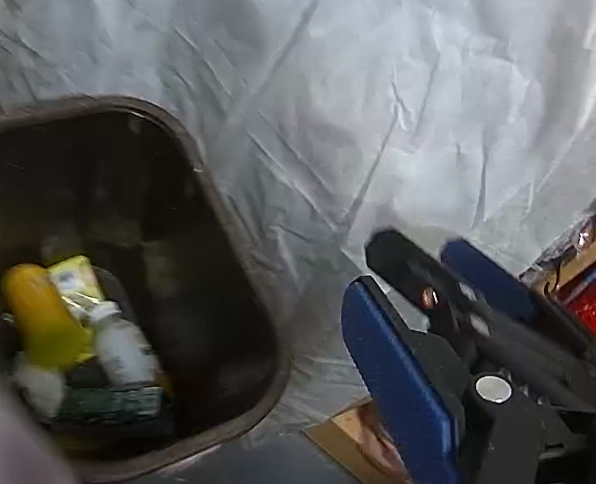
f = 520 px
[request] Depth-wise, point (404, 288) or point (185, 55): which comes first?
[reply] point (404, 288)
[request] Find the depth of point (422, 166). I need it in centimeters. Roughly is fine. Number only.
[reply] 39
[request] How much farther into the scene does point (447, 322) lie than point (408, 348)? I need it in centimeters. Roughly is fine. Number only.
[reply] 8
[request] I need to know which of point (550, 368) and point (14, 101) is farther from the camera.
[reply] point (14, 101)
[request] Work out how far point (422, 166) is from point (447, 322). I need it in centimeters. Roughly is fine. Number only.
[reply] 24
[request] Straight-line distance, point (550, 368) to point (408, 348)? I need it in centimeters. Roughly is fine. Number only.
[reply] 8
